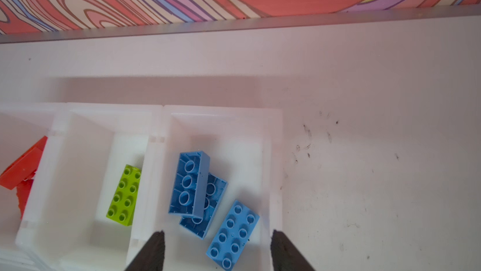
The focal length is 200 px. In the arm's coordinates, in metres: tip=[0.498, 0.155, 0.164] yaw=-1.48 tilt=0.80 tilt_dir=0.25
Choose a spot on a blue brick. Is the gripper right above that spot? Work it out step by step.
Blue brick: pixel (229, 243)
Spot straight below the gripper: (233, 219)
Offset right in the image: about -0.006 m
Offset up in the image: about -0.023 m
Image right, in the arm's axes = (cos(yaw), sin(yaw)) = (cos(-1.48), sin(-1.48)) = (0.091, -0.996)
Image up, in the arm's axes = (-sin(yaw), cos(yaw)) = (0.996, 0.091)
Move = offset right * image right + offset up * image up = -0.006 * (0.091, -0.996) + (-0.023) * (0.996, 0.091) = (-0.023, 0.004) m
New position = tip + move = (0.498, 0.155) + (-0.023, 0.004) = (0.475, 0.159) m
Length of the move = sqrt((-0.023)^2 + 0.004^2) = 0.023 m
Lined up (within 0.02 m)? 0.023 >= 0.02, so no
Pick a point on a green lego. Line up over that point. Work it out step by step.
Green lego: pixel (122, 206)
Spot straight below the gripper: (233, 219)
Offset right in the image: about -0.135 m
Offset up in the image: about 0.013 m
Image right, in the arm's axes = (cos(yaw), sin(yaw)) = (cos(-1.48), sin(-1.48)) = (0.091, -0.996)
Image up, in the arm's axes = (-sin(yaw), cos(yaw)) = (0.996, 0.091)
Move = offset right * image right + offset up * image up = -0.135 * (0.091, -0.996) + 0.013 * (0.996, 0.091) = (0.001, 0.136) m
New position = tip + move = (0.498, 0.155) + (0.001, 0.136) = (0.499, 0.291) m
Length of the move = sqrt(0.001^2 + 0.136^2) = 0.136 m
Lined up before the move (within 0.02 m)? 0.136 >= 0.02, so no
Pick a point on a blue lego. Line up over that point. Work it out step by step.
Blue lego: pixel (197, 224)
Spot straight below the gripper: (233, 219)
Offset right in the image: about -0.041 m
Offset up in the image: about -0.006 m
Image right, in the arm's axes = (cos(yaw), sin(yaw)) = (cos(-1.48), sin(-1.48)) = (0.091, -0.996)
Image up, in the arm's axes = (-sin(yaw), cos(yaw)) = (0.996, 0.091)
Move = offset right * image right + offset up * image up = -0.041 * (0.091, -0.996) + (-0.006) * (0.996, 0.091) = (-0.010, 0.040) m
New position = tip + move = (0.498, 0.155) + (-0.010, 0.040) = (0.488, 0.195) m
Length of the move = sqrt((-0.010)^2 + 0.040^2) = 0.041 m
Lined up before the move (within 0.02 m)? 0.041 >= 0.02, so no
